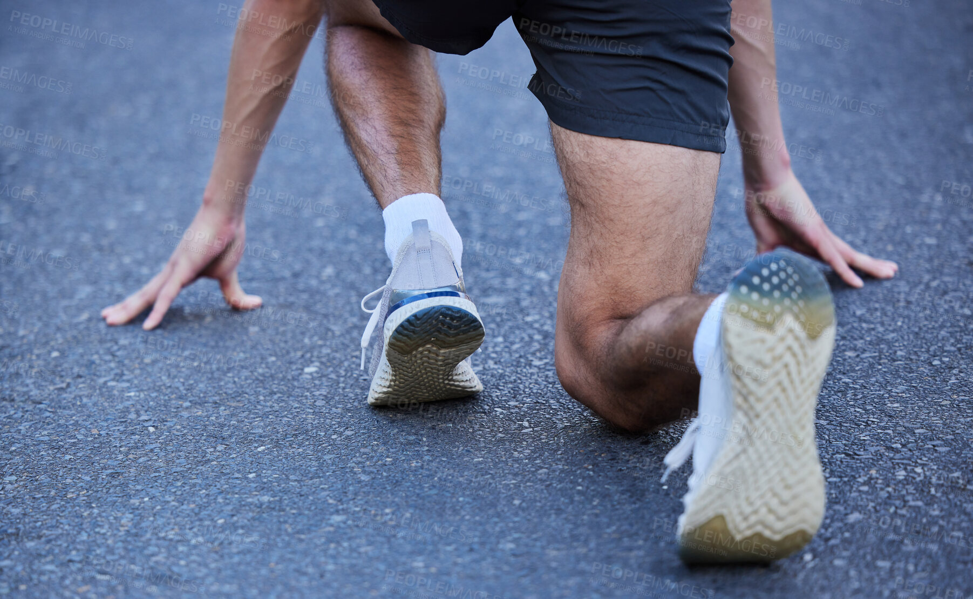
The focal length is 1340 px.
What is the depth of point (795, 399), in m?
1.147
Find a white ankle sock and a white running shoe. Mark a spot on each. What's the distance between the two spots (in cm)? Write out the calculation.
White ankle sock: at (708, 332), depth: about 119.0 cm
White running shoe: at (759, 418), depth: about 114.2 cm
Offset across the image: about 8.0 cm
Depth offset = 119.0 - 114.2 = 4.8 cm
Straight-line distance = sqrt(offset across the image^2 + depth offset^2) = sqrt(8.0^2 + 4.8^2) = 9.3 cm
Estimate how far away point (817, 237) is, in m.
1.808
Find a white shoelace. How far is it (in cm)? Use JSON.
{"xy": [370, 321], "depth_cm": 148.2}
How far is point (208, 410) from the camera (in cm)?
155.9
